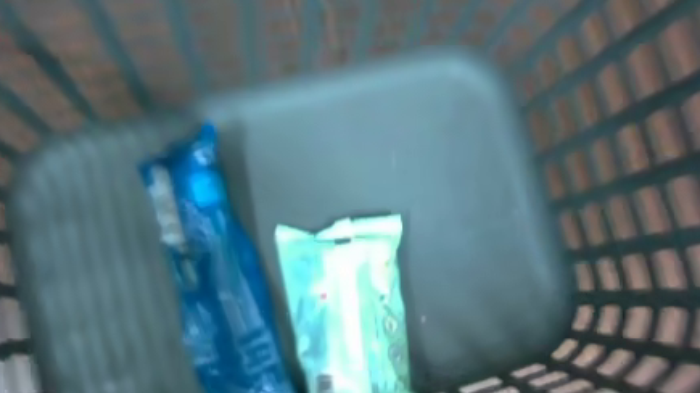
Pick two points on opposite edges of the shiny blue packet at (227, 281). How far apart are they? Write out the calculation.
Physical size ≈ 5.3 cm
Edges: (180, 296), (260, 271)
Apparent size = √((260 - 180)² + (296 - 271)²) = 84 px
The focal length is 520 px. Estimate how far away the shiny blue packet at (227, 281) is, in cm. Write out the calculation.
Distance = focal length · physical size / apparent size = 520 · 5.3 / 84 = 32.8 cm
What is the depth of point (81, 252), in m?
0.35
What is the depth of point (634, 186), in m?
0.29
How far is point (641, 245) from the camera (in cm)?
29.4
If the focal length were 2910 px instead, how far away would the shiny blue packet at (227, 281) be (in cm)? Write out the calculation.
Distance = focal length · physical size / apparent size = 2910 · 5.3 / 84 = 183.6 cm
